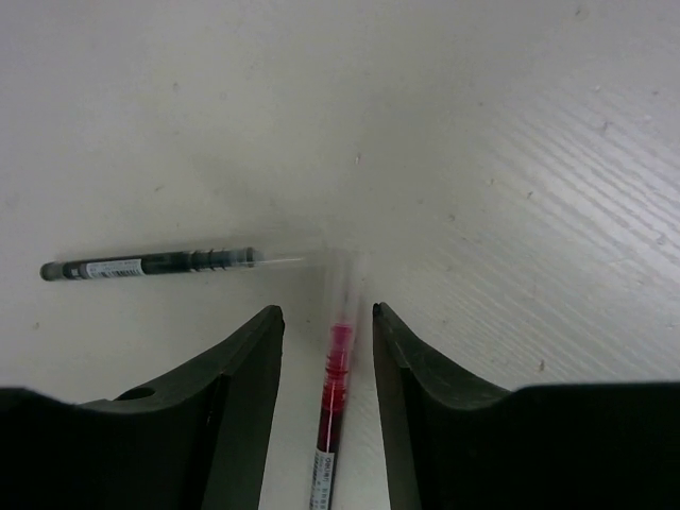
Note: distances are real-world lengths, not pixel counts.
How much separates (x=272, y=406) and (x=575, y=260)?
11.5 centimetres

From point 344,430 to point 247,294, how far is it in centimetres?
6.9

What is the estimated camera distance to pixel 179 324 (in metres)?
0.187

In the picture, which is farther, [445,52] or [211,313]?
[211,313]

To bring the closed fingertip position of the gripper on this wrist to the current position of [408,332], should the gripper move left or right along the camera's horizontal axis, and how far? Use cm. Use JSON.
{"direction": "right", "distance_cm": 2.3}

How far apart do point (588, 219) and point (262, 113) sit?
130mm

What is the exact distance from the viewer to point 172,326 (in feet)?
0.615

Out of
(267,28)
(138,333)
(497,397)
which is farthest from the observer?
(138,333)

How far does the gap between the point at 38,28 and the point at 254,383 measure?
205 millimetres

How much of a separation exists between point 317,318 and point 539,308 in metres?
0.085

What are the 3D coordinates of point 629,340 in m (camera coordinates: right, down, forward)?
(0.101, 0.029, 0.146)

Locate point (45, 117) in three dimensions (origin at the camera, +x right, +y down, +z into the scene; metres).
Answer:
(-0.140, -0.067, 0.196)

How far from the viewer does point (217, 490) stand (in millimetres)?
72

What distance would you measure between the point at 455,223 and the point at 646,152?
68 mm

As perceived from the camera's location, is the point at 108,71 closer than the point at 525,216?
No

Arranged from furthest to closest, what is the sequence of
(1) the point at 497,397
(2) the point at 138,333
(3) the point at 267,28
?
(2) the point at 138,333 > (3) the point at 267,28 > (1) the point at 497,397

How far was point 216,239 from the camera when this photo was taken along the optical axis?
0.589ft

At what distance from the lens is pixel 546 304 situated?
0.152 metres

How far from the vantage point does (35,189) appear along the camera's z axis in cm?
20.0

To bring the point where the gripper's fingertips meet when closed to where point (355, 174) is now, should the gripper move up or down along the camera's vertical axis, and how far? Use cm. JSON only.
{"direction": "up", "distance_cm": 5.2}

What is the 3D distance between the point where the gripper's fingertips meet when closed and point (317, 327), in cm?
2.5

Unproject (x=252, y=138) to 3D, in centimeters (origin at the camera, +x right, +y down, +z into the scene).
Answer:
(-3.7, -4.9, 17.3)

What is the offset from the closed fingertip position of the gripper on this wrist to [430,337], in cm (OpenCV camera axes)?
(3.9, 1.1, 1.3)

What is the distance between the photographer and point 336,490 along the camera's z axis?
175 millimetres

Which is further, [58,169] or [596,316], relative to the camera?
[58,169]

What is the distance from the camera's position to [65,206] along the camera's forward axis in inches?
7.74

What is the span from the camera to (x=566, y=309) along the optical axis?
150mm
